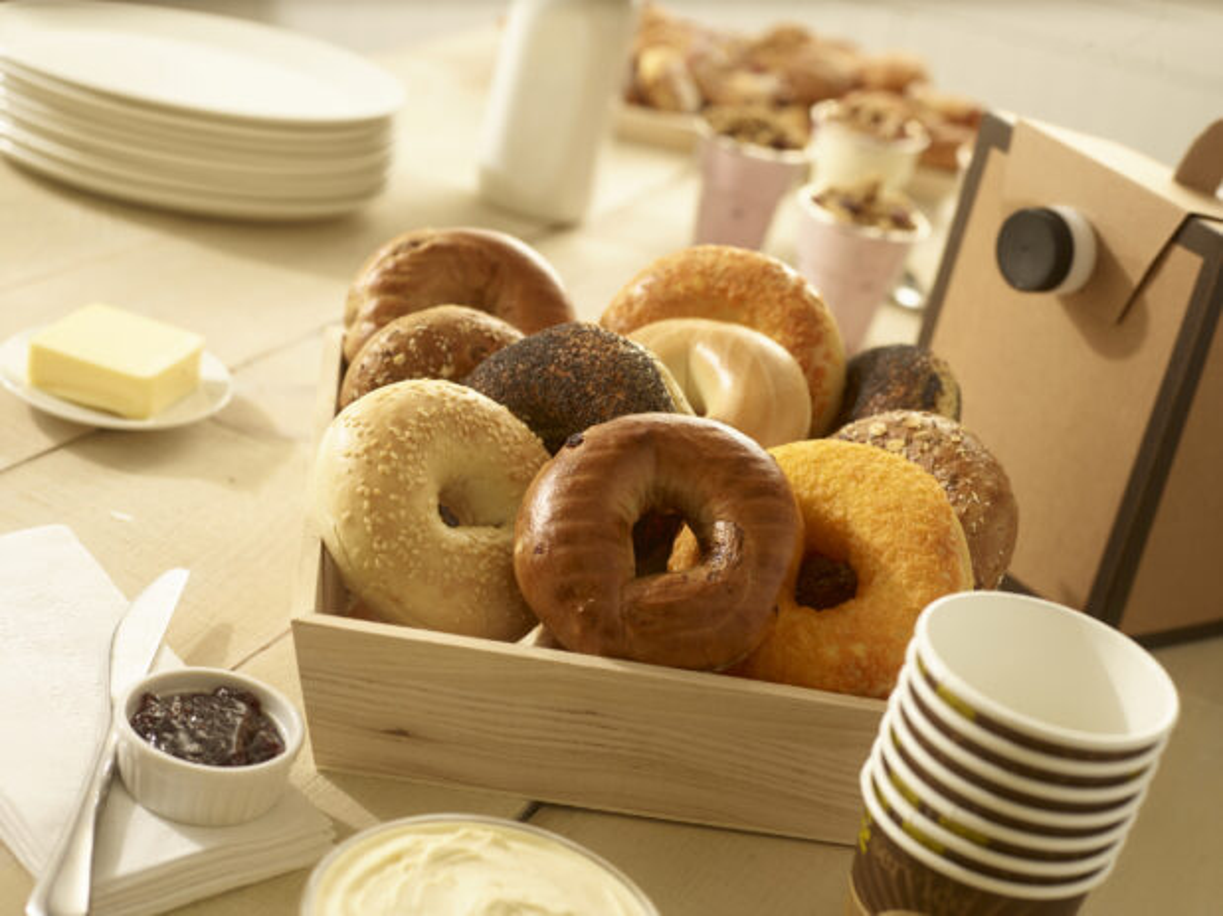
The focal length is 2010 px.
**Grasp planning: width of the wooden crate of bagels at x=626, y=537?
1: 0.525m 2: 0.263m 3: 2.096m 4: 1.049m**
2

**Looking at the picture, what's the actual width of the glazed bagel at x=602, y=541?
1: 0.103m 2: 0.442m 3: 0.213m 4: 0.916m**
1

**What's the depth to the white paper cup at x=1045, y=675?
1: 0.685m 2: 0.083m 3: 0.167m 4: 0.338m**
1

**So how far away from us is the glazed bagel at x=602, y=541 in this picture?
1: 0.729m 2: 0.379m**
1

